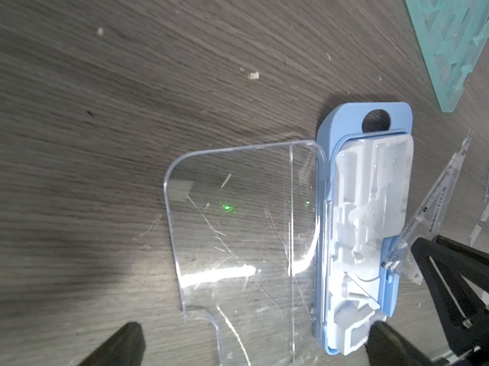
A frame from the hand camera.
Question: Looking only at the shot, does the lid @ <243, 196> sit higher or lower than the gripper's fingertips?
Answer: The lid @ <243, 196> is higher in the shot.

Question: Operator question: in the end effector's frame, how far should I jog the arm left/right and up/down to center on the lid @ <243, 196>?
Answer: Move 3 millimetres left and 27 millimetres up.

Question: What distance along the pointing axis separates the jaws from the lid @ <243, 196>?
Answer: 67 millimetres ahead.

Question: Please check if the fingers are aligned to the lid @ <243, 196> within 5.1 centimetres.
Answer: Yep.

